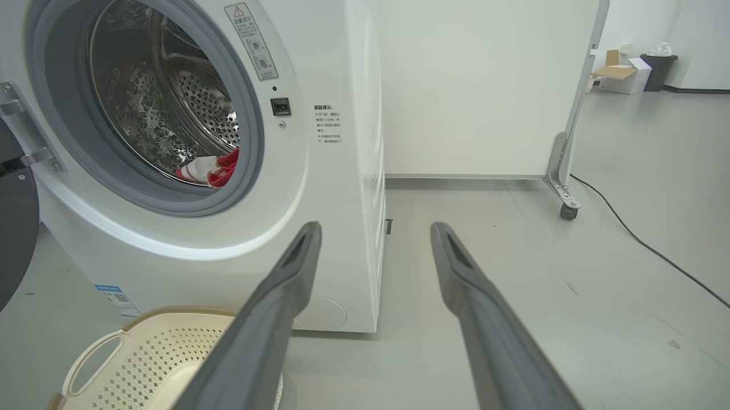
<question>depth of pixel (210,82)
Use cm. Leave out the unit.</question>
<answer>66</answer>
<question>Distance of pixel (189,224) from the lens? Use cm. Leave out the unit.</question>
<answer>43</answer>
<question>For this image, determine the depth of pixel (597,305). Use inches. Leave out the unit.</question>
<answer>22</answer>
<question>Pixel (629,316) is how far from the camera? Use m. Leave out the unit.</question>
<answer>0.53</answer>
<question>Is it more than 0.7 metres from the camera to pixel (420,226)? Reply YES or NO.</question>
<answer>YES</answer>
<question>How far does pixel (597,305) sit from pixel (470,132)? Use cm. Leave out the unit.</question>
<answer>56</answer>
